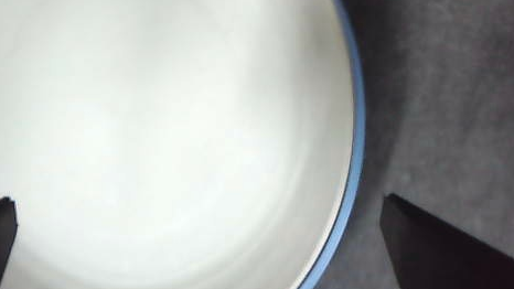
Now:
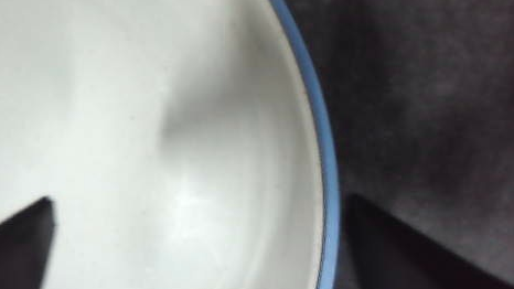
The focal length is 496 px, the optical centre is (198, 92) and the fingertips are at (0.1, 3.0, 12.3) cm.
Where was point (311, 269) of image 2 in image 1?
[343, 168]
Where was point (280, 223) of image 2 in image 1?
[317, 143]
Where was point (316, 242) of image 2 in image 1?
[346, 148]
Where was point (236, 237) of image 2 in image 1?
[281, 160]
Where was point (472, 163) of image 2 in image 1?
[456, 94]
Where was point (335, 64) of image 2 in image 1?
[356, 26]
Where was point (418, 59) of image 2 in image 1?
[416, 20]
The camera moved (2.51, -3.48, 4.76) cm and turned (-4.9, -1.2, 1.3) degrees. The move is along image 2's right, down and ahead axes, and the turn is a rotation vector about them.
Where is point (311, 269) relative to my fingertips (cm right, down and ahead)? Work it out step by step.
Match in image 1: (343, 168)
Lens distortion: small
With the camera's turn undone = (343, 168) rotated by (4.9, 1.2, -1.3) degrees = (354, 122)
Disparity in y = 122 - 269 = -147 px
Pixels from centre = 122 - 92 = 30 px
Depth = (focal length * move down - pixels from centre * move ahead) / disparity = (496 * (-3.48) - 30 * 4.76) / (-147) = (-1726.08 - 142.8) / (-147) = -1868.88 / (-147) = 12.7 cm
Right of the camera = (x - centre x) * depth / focal length = (311 - 198) * 12.7 / 496 = 2.9 cm
Down from the camera = (y - centre y) * depth / focal length = (269 - 92) * 12.7 / 496 = 4.5 cm
Offset = (right, down, depth) - fingertips = (2.9, 4.5, 12.7) - (0.1, 3.0, 12.3) = (2.8, 1.5, 0.4) cm
Between the fingers? maybe
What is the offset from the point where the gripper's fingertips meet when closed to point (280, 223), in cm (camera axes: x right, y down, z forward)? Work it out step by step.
Match in image 1: (317, 143)
Lens distortion: small
With the camera's turn undone = (317, 143) rotated by (4.9, 1.2, -1.3) degrees = (328, 98)
Disparity in y = 98 - 223 = -125 px
Pixels from centre = 98 - 92 = 6 px
Depth = (focal length * move down - pixels from centre * move ahead) / disparity = (496 * (-3.48) - 6 * 4.76) / (-125) = (-1726.08 - 28.56) / (-125) = -1754.64 / (-125) = 14.0 cm
Right of the camera = (x - centre x) * depth / focal length = (280 - 198) * 14.0 / 496 = 2.3 cm
Down from the camera = (y - centre y) * depth / focal length = (223 - 92) * 14.0 / 496 = 3.7 cm
Offset = (right, down, depth) - fingertips = (2.3, 3.7, 14.0) - (0.1, 3.0, 12.3) = (2.2, 0.7, 1.7) cm
Between the fingers? maybe
